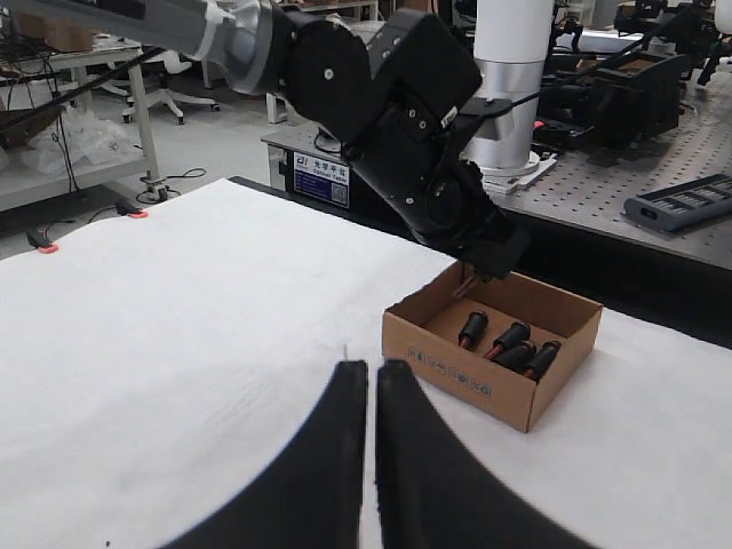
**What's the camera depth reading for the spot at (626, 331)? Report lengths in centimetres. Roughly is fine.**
57

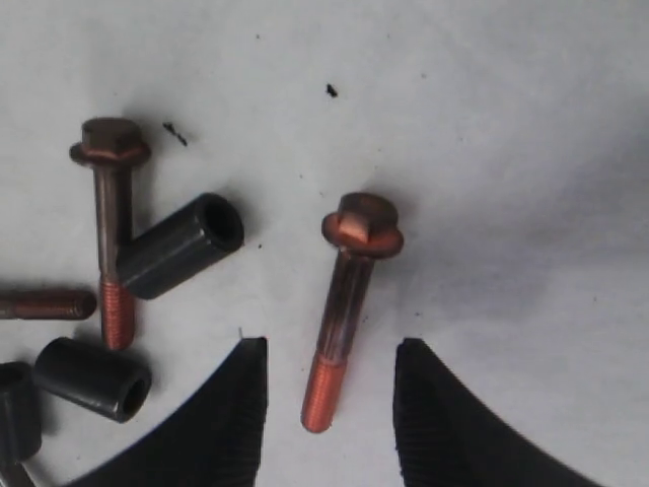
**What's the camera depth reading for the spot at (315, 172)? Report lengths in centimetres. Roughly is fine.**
13

